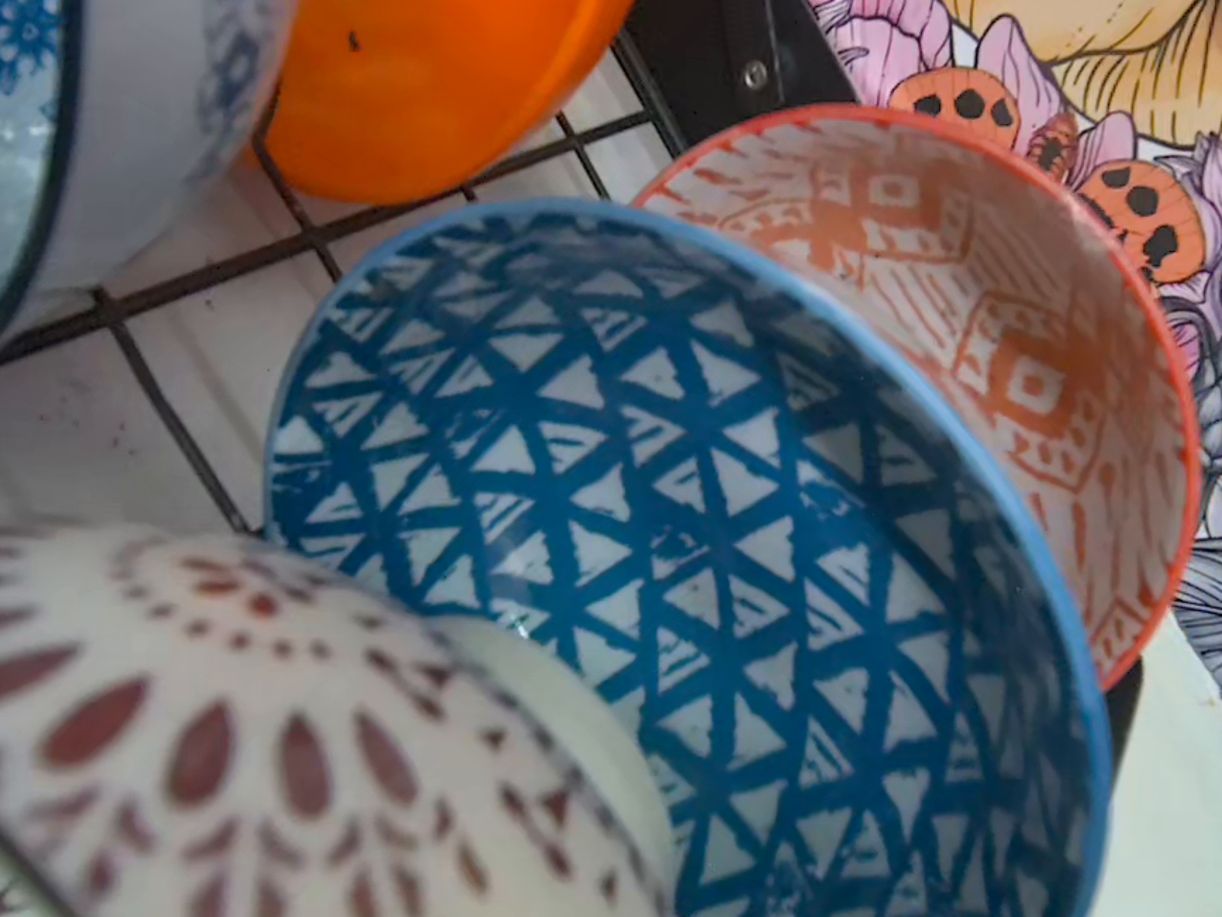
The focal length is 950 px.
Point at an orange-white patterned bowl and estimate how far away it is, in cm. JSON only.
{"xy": [911, 216], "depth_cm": 16.2}
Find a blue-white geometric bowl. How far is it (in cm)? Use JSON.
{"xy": [573, 357], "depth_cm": 13.2}
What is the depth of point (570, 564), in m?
0.148
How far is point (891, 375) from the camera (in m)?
0.086
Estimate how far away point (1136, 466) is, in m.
0.150
